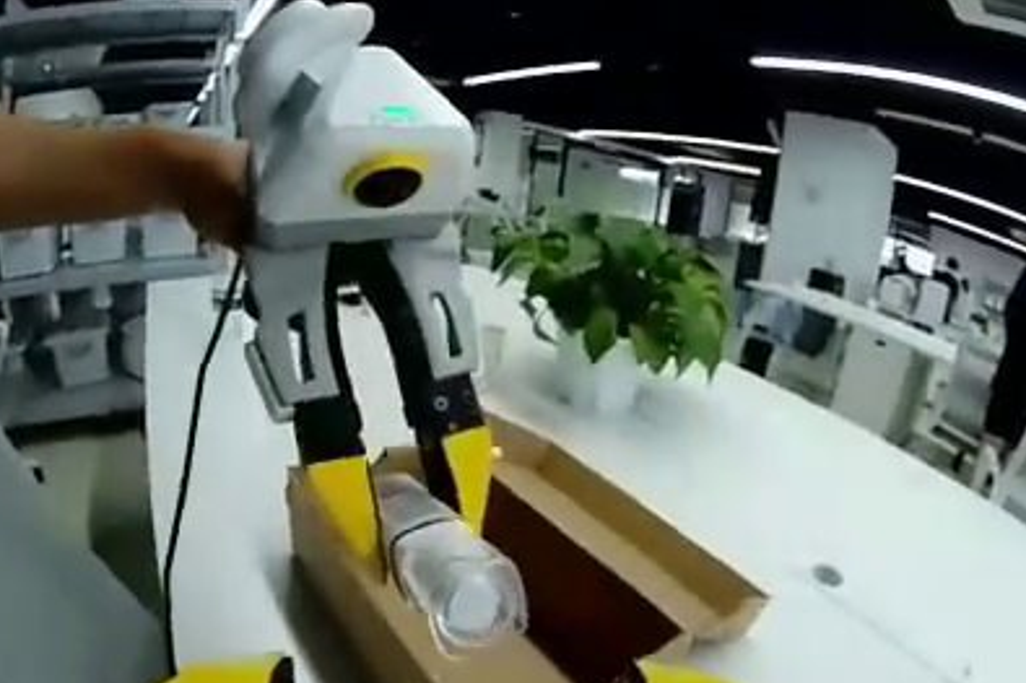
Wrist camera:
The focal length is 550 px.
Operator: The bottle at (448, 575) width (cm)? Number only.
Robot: 2.9
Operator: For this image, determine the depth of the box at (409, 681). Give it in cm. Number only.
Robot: 28.0
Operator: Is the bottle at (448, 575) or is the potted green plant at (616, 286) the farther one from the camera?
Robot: potted green plant
